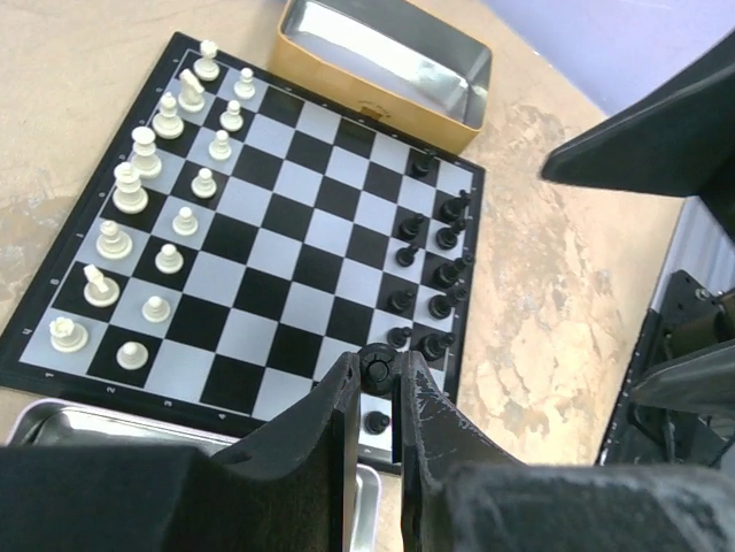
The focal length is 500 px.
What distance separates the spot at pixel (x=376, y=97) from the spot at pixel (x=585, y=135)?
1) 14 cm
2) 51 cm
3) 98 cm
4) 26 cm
4
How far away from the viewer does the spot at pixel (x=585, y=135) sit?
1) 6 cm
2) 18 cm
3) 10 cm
2
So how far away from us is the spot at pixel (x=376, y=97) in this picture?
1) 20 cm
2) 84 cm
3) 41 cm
3
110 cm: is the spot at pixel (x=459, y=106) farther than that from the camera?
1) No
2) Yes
1
